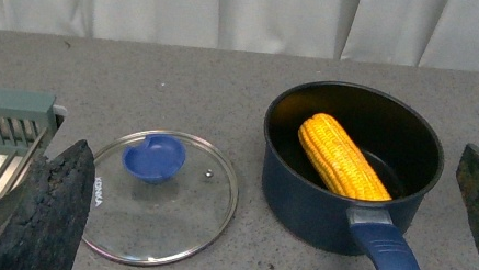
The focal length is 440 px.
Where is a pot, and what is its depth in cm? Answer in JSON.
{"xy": [397, 141], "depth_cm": 47.5}
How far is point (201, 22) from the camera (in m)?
0.688
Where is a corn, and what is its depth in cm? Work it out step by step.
Location: (335, 157)
Edge pixels: (321, 178), (360, 151)
Size in pixels = √((360 - 321)² + (178 - 151)²) = 47 px
Actual size ≈ 4.7 cm
Depth = focal length × actual size / size in pixels = 440 × 4.7 / 47 = 44.0 cm
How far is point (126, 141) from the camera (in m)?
0.519
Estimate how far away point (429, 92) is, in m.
0.650
